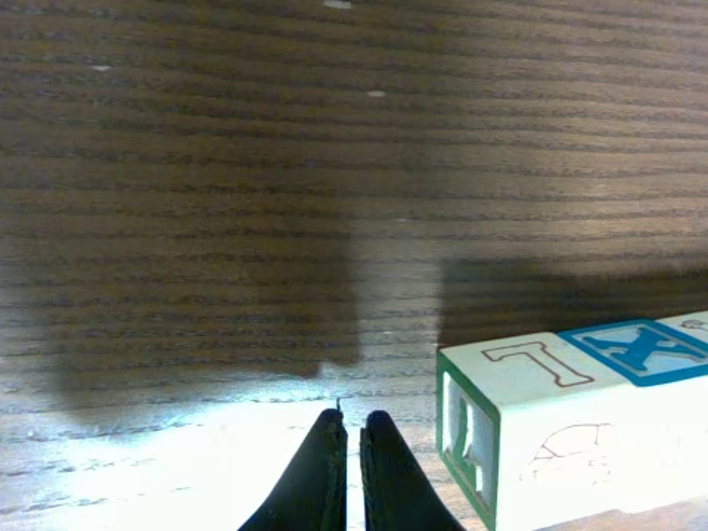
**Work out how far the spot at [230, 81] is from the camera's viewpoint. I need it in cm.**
Close to 8.9 cm.

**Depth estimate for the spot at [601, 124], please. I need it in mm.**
Estimated at 110 mm.

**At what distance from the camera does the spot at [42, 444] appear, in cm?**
Its depth is about 9.6 cm.

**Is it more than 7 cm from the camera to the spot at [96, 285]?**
yes

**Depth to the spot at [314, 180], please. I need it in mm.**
About 97 mm.

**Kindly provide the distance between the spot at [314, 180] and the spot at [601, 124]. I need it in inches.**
Just about 2.7 in.

